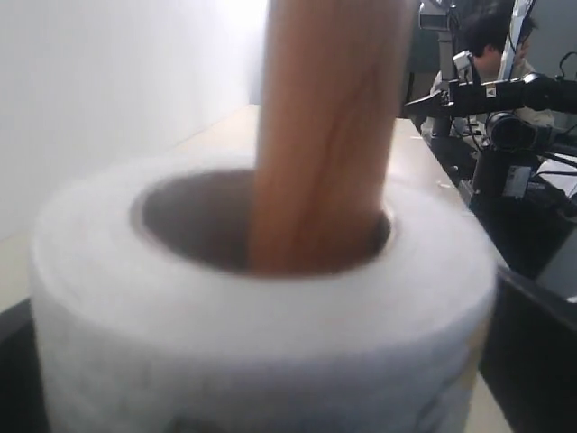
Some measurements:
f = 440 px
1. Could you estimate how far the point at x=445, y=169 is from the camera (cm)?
117.8 cm
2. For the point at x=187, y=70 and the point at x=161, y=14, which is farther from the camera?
The point at x=187, y=70
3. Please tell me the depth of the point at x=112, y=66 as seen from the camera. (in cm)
77.7 cm
